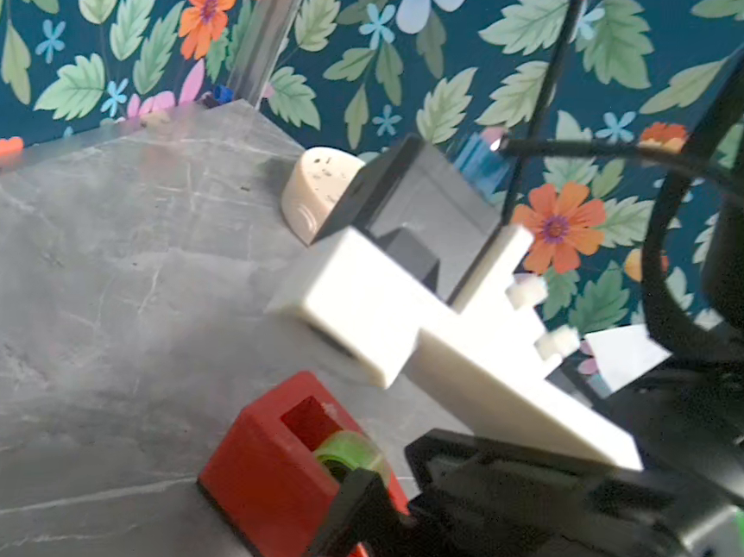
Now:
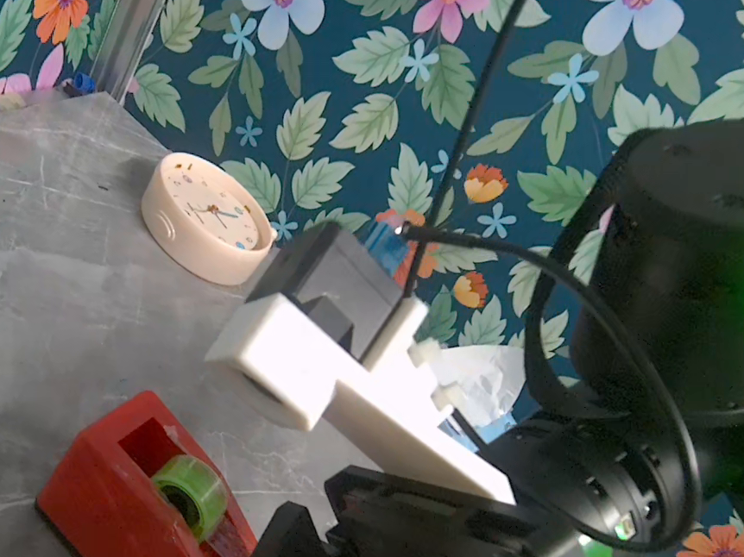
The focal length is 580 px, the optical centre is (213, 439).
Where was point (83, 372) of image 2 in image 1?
[234, 361]
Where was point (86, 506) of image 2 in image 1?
[248, 481]
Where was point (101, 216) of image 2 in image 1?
[244, 215]
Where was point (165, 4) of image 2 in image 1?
[300, 6]
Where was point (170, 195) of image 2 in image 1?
[311, 188]
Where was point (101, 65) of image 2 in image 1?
[238, 74]
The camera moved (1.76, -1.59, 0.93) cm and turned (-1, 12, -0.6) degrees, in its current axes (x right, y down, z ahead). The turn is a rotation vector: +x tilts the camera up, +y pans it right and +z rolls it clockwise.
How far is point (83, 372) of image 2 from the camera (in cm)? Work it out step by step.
Same point in image 1: (234, 361)
Lens distortion: small
Corrected for the turn = (234, 361) rotated by (1, -12, 0.6) degrees = (112, 349)
Shift in x = 112 − 83 = 29 px
Pixels from centre = 112 − 213 = -101 px
Depth = (focal length × move right − pixels from centre × move ahead) / shift = (580 × 1.76 − (-101) × 0.93) / 29 = (1020.8 − (-93.93)) / 29 = 1114.73 / 29 = 38.4 cm
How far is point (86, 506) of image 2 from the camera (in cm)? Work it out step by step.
Same point in image 1: (248, 481)
Lens distortion: small
Corrected for the turn = (248, 481) rotated by (1, -12, 0.6) degrees = (125, 471)
Shift in x = 125 − 86 = 39 px
Pixels from centre = 125 − 213 = -88 px
Depth = (focal length × move right − pixels from centre × move ahead) / shift = (580 × 1.76 − (-88) × 0.93) / 39 = (1020.8 − (-81.84)) / 39 = 1102.64 / 39 = 28.3 cm
